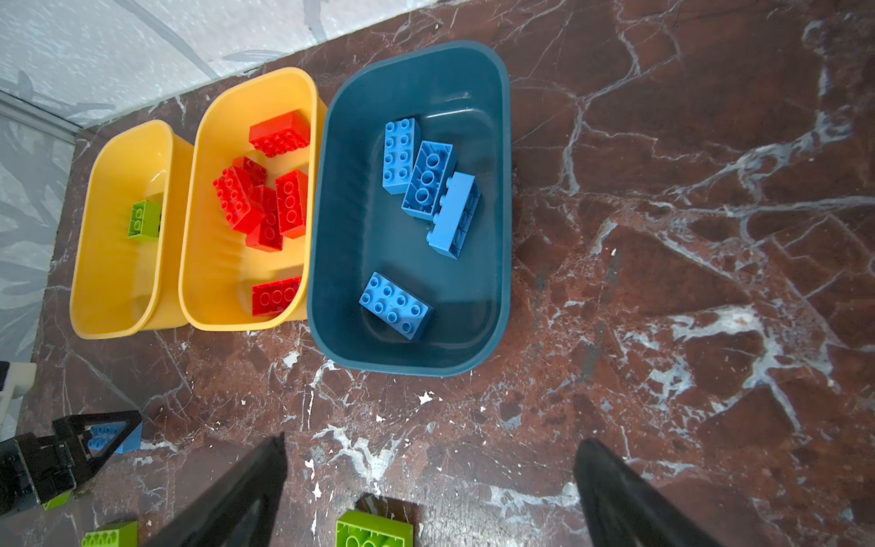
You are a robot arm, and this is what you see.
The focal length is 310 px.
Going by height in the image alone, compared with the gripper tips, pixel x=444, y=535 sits lower.
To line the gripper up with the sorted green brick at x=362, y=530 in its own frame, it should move 51 mm to the left and 210 mm down.
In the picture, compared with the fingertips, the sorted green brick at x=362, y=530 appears lower.
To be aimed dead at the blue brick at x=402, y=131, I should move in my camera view up.
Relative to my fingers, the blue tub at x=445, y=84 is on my right.
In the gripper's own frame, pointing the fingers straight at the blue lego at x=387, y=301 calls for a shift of 33 mm to the left and 59 mm down.
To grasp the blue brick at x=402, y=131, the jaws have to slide left.
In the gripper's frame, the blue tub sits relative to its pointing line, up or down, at 107 mm up.
